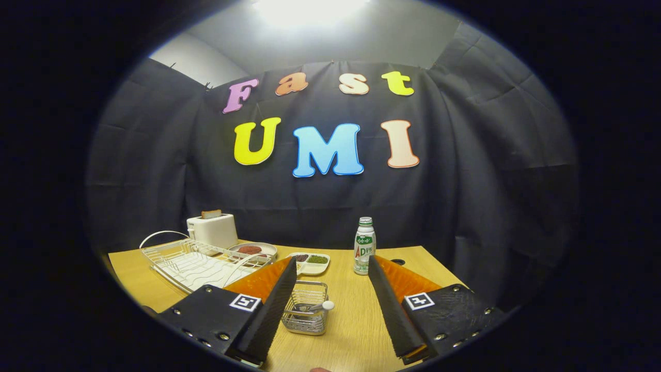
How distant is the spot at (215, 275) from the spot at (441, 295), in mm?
515 millimeters.
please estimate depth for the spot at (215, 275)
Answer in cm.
32.6 centimeters.
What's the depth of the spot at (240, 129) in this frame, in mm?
810 millimeters.
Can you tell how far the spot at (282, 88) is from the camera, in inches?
32.2 inches.
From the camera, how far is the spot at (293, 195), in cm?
79.2 centimeters.
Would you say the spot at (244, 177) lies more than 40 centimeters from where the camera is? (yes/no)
Yes.
